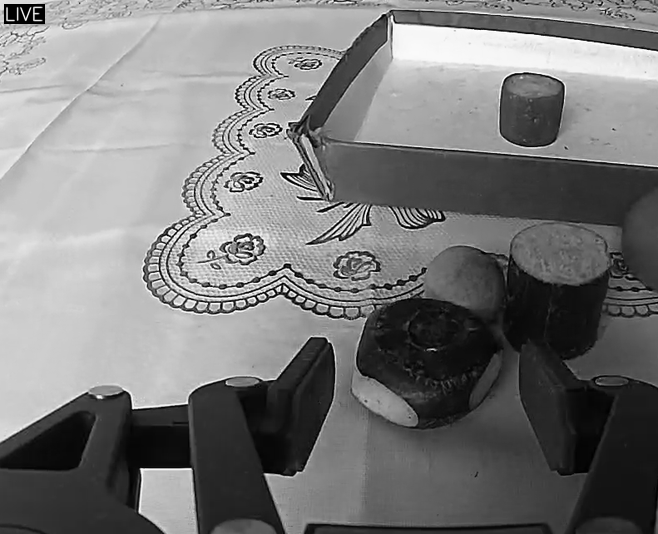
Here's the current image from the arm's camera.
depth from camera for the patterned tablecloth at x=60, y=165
Around 313 millimetres.

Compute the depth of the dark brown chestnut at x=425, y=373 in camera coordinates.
Around 168 millimetres.

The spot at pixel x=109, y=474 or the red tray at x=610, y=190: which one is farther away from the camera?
The red tray at x=610, y=190.

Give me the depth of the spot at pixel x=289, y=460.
Around 105 millimetres.

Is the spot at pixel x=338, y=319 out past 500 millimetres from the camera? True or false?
False.

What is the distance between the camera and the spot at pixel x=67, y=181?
Around 300 millimetres.

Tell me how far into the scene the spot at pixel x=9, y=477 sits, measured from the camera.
Around 71 millimetres.

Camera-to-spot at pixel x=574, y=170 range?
Around 226 millimetres.

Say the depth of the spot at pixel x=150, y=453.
Around 98 millimetres.

